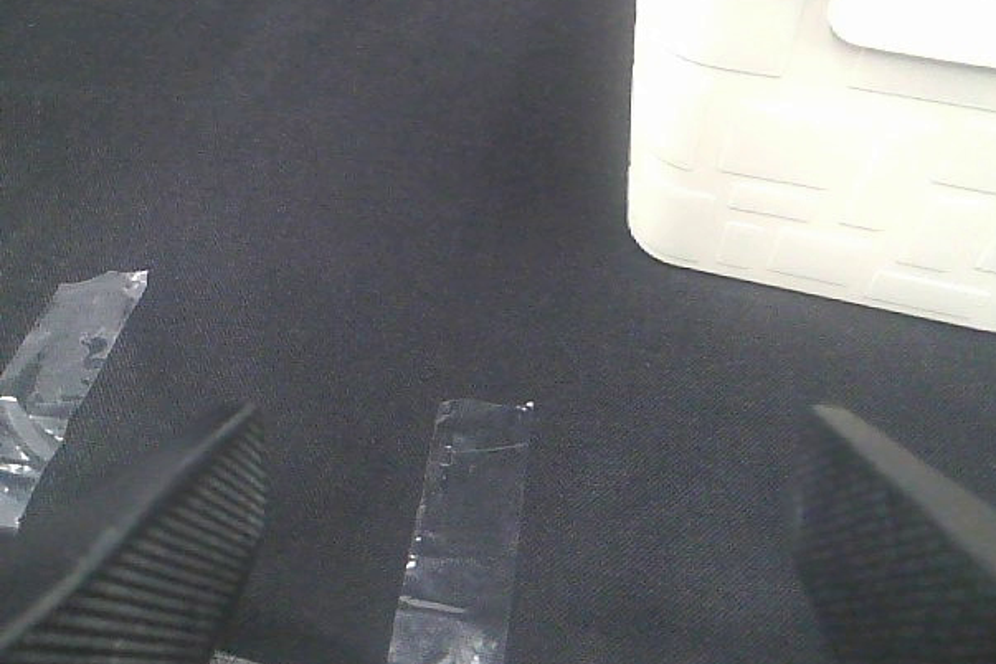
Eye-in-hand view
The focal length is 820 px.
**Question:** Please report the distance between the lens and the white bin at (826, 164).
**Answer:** about 338 millimetres

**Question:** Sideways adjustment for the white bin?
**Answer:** right: 126 millimetres

